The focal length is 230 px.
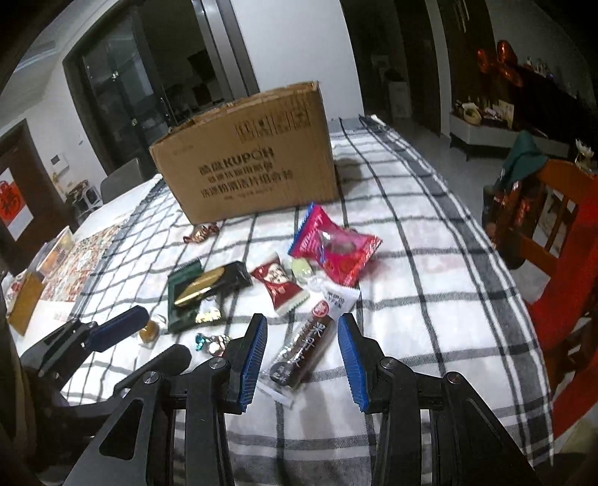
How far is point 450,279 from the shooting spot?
17.9cm

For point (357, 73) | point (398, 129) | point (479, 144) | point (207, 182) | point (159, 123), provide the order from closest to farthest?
point (207, 182) < point (357, 73) < point (159, 123) < point (479, 144) < point (398, 129)

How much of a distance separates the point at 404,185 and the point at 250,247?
22.6cm

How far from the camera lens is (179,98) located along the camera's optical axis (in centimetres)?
275.4

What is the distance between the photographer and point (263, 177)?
27.2 cm

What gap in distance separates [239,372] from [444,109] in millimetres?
2819

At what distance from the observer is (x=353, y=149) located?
0.413 metres

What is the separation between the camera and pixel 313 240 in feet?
0.683

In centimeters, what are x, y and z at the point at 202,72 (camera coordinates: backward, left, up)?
(-248.6, 158.3, 290.7)

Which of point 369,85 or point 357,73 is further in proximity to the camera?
point 369,85

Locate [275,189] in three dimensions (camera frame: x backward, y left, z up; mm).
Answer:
(-286, 35, 87)

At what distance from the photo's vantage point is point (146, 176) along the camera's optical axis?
2.540ft

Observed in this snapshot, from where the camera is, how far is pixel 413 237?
0.223m

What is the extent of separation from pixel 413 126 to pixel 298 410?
329.3 cm

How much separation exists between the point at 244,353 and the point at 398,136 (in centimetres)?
49.9

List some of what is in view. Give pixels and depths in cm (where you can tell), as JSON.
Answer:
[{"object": "long brown snack bar", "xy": [303, 348], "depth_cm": 15.8}, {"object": "small red packet", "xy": [279, 284], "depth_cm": 20.2}, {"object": "brown candy", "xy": [200, 232], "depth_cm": 30.1}, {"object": "pink-red packet", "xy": [333, 247], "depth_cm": 20.3}, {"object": "cardboard box", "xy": [250, 153], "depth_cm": 24.7}, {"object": "small box", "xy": [26, 299]}]

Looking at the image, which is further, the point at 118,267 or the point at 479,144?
the point at 479,144

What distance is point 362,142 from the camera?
0.432 meters
